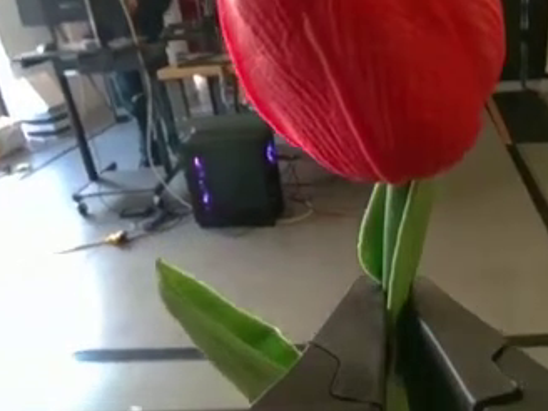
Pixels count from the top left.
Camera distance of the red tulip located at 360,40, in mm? 77 mm
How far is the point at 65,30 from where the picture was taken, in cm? 325.7 cm
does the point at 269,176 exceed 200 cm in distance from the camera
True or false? true
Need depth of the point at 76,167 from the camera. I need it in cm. 449.2 cm
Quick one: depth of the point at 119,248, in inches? 121.5 in
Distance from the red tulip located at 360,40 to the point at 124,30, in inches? 132.1 in
